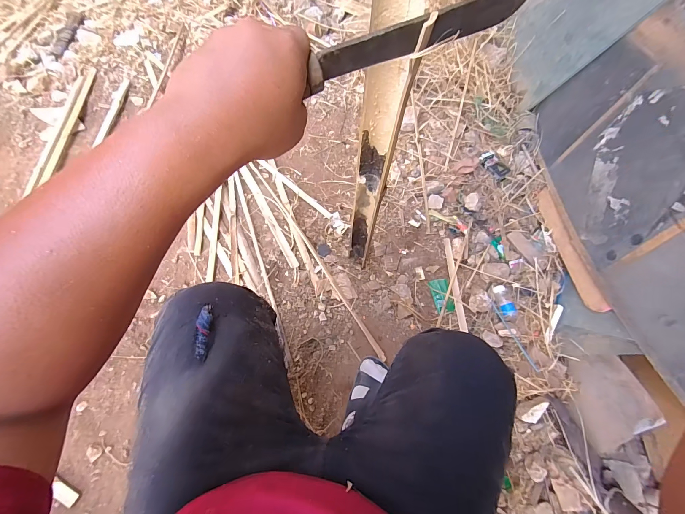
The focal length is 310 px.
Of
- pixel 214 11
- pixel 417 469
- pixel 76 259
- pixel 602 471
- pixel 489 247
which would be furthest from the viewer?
pixel 214 11

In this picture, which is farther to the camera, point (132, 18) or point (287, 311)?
point (132, 18)

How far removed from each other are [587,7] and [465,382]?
141.1 centimetres

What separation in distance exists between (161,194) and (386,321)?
0.76 metres

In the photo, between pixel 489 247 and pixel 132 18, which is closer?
pixel 489 247

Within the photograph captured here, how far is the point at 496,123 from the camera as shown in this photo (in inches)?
47.33

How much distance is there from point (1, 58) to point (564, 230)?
7.031 feet

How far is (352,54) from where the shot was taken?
0.26 meters

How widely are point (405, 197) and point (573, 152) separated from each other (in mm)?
522

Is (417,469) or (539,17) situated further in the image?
(539,17)

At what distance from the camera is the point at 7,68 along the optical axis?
47.68 inches

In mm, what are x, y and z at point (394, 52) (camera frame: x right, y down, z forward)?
(44, -174, 267)

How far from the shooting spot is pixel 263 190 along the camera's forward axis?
1.02 metres

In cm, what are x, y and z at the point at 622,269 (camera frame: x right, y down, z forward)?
(65.2, 2.9, 73.0)

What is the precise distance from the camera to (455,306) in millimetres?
902

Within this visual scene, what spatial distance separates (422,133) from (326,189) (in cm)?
43.8

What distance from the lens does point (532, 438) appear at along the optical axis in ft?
2.54

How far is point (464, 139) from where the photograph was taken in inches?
45.50

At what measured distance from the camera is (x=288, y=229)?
0.98m

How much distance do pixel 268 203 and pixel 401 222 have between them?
1.425 ft

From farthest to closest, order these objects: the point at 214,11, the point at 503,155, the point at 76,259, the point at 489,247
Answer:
the point at 214,11 → the point at 503,155 → the point at 489,247 → the point at 76,259

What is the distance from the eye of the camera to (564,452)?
0.75 m

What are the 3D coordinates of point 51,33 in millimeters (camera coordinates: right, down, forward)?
(-1208, -926, 1300)
